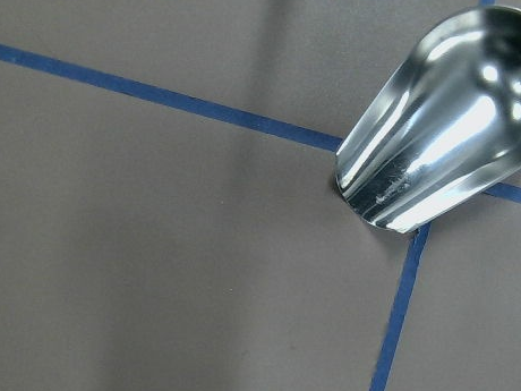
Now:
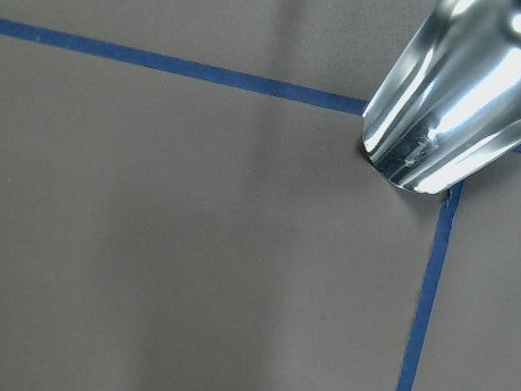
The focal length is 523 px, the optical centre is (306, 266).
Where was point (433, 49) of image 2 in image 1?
[408, 91]
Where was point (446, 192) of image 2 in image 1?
[415, 230]
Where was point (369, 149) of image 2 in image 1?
[343, 185]
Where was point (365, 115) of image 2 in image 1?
[340, 151]
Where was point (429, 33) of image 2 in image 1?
[404, 76]
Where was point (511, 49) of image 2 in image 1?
[481, 96]
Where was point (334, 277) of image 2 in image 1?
[304, 308]
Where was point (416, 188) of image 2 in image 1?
[387, 225]
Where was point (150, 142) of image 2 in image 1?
[124, 168]
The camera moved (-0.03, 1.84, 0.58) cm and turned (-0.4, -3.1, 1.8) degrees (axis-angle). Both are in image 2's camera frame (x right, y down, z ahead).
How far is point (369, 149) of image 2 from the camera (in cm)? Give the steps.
Same point in image 1: (343, 185)
Lens distortion: small
Without the rotation = (343, 185) rotated by (0.4, 3.1, -1.8) degrees = (369, 179)
Shift in y = 179 - 149 = 30 px
Pixels from centre = 179 - 266 = -87 px
Depth = (focal length * move down - pixels from centre * move ahead) / shift = (523 * 1.84 - (-87) * 0.58) / 30 = (962.32 - (-50.46)) / 30 = 1012.78 / 30 = 33.8 cm
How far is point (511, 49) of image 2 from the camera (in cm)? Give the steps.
Same point in image 1: (481, 96)
Lens distortion: small
Without the rotation = (481, 96) rotated by (0.4, 3.1, -1.8) degrees = (508, 83)
Shift in y = 83 - 49 = 34 px
Pixels from centre = 83 - 266 = -183 px
Depth = (focal length * move down - pixels from centre * move ahead) / shift = (523 * 1.84 - (-183) * 0.58) / 34 = (962.32 - (-106.14)) / 34 = 1068.46 / 34 = 31.4 cm
